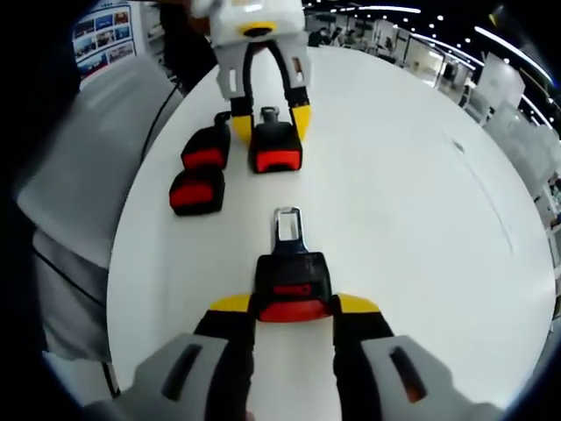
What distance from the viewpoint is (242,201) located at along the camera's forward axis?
0.575 feet

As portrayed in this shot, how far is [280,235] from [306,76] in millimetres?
161

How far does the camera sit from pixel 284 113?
269mm

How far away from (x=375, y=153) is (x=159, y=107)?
429 mm

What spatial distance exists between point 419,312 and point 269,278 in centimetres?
13.3

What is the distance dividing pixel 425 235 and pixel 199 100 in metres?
0.480

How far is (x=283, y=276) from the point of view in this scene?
0.119 m

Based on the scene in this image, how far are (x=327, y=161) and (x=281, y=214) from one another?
0.300 ft

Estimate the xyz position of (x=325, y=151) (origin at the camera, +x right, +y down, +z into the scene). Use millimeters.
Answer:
(48, -78, 215)

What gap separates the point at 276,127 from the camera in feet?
0.649

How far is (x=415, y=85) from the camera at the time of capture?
1.686ft

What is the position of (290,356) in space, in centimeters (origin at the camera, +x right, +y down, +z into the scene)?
(0.3, 10.1, 10.4)

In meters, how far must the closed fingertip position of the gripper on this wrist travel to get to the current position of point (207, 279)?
0.069

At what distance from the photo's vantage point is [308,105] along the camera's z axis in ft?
0.567

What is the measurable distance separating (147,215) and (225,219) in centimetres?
10.2

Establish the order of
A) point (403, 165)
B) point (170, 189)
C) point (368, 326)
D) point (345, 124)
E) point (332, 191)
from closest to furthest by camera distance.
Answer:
point (368, 326) → point (170, 189) → point (332, 191) → point (403, 165) → point (345, 124)

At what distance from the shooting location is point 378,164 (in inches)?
8.03

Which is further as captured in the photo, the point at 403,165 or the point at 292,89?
the point at 403,165

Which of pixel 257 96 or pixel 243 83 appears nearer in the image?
pixel 243 83

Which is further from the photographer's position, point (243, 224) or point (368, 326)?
point (243, 224)

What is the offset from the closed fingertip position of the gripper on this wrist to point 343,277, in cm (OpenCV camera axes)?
(4.1, -1.2, 1.0)

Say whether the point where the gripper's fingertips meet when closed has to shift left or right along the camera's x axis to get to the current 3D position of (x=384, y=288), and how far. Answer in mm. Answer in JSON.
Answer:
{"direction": "right", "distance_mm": 76}

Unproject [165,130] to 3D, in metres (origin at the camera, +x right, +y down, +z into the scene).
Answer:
(-0.227, -0.159, 0.268)

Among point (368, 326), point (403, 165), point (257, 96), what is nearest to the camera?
point (368, 326)

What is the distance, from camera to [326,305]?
0.107 meters

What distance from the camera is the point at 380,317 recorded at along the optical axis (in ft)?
0.236

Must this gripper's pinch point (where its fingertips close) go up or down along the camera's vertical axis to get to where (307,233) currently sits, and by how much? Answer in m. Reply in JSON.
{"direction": "up", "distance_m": 0.046}
